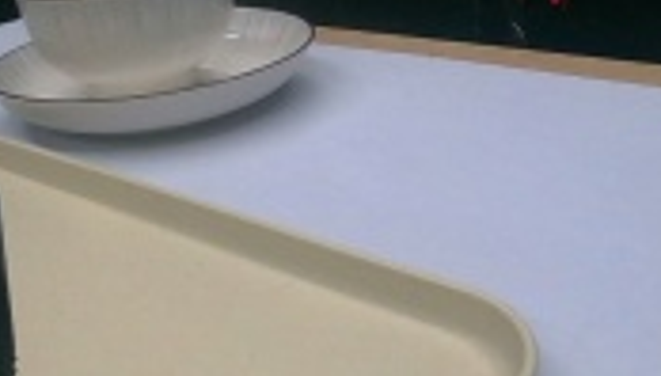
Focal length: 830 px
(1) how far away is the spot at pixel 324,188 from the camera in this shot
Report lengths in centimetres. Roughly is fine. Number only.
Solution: 34
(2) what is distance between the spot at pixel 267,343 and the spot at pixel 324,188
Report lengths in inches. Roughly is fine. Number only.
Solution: 4
